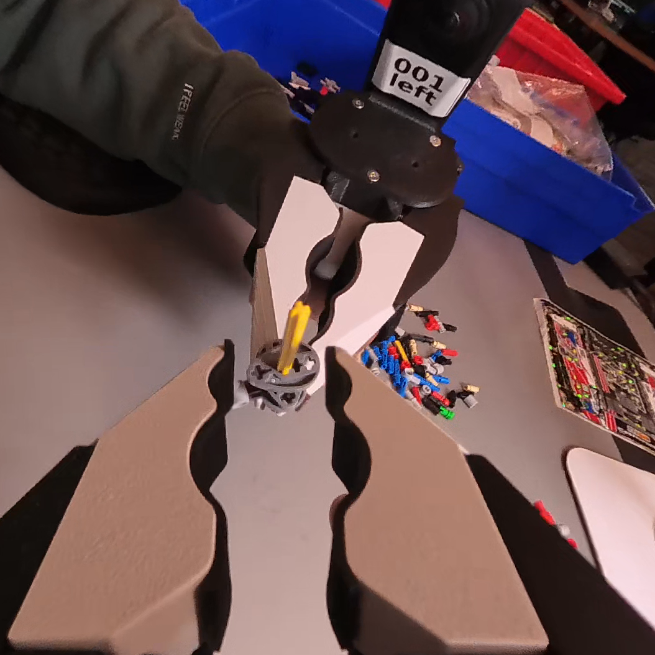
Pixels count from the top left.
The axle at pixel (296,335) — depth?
around 0.155 meters
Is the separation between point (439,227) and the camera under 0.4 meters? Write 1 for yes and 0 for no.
1
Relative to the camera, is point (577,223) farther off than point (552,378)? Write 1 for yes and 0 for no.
1
